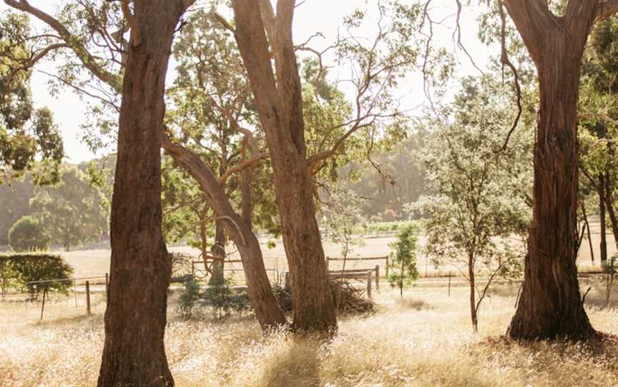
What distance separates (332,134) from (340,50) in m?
3.98

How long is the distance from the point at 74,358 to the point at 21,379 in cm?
96

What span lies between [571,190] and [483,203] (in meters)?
4.80

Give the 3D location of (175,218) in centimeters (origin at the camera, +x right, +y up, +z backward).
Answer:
(-630, -120, -2892)

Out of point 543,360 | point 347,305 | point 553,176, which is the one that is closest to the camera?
point 543,360

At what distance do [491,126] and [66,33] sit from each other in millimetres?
10755

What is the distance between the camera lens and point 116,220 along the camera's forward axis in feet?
22.5

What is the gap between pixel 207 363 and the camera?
821 cm

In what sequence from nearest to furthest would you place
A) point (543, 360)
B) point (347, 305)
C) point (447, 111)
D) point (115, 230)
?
1. point (115, 230)
2. point (543, 360)
3. point (447, 111)
4. point (347, 305)

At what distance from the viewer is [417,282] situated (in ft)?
100

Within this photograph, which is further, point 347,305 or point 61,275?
point 61,275

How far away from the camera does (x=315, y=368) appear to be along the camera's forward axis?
7461mm

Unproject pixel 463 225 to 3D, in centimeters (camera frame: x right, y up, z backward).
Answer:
(401, -82, -1584)

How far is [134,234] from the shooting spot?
683cm

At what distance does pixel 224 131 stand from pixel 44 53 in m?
13.4

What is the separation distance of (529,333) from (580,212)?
28.9 meters

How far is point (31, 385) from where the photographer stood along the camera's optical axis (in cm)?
735

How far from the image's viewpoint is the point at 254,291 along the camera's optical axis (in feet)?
41.9

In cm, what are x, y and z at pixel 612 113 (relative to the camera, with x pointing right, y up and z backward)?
(1027, 272, -2072)

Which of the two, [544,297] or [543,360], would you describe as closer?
[543,360]

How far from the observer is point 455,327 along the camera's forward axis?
47.5 feet

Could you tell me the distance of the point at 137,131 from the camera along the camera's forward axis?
6949 mm
